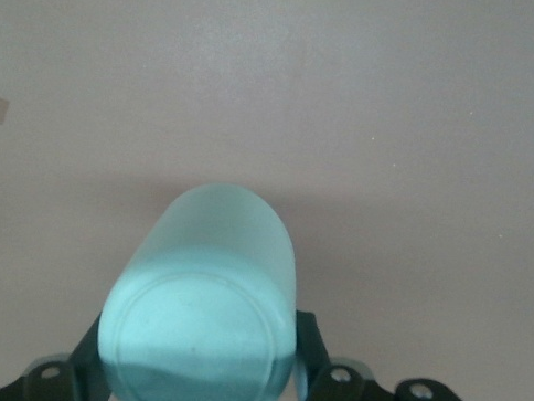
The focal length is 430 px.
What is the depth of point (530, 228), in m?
0.395
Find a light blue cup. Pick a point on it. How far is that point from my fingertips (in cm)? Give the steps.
Where the fingertips would meet: pixel (210, 331), depth ~ 16.4 cm
Light blue cup: pixel (198, 323), depth ~ 11.3 cm
Ahead = object depth - fingertip depth = 11.3 - 16.4 = -5.1 cm
Right of the fingertips ~ 0.0 cm
Down from the fingertips ~ -2.1 cm
Total distance = sqrt(ahead**2 + right**2 + down**2) = sqrt((-5.1)**2 + 0.0**2 + (-2.1)**2) = 5.5 cm
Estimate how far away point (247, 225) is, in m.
0.151
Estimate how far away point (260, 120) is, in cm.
38.8
